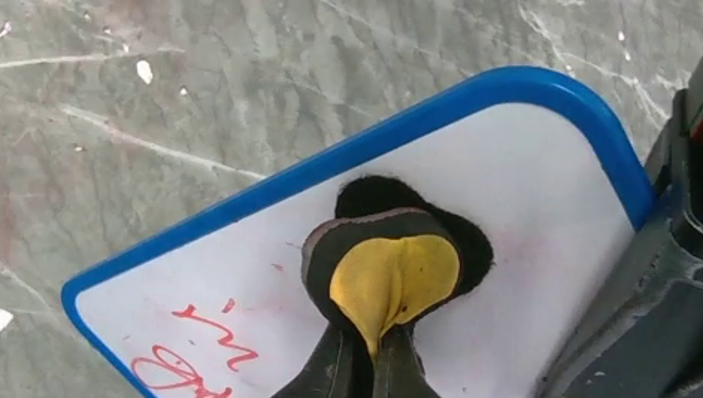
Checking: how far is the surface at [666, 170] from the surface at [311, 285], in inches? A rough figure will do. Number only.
3
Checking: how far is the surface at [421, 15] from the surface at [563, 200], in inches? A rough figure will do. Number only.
7
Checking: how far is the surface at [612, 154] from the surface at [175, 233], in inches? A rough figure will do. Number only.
5
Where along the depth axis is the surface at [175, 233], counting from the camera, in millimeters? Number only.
189
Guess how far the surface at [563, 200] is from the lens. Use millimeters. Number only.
129
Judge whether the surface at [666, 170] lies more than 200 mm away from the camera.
no
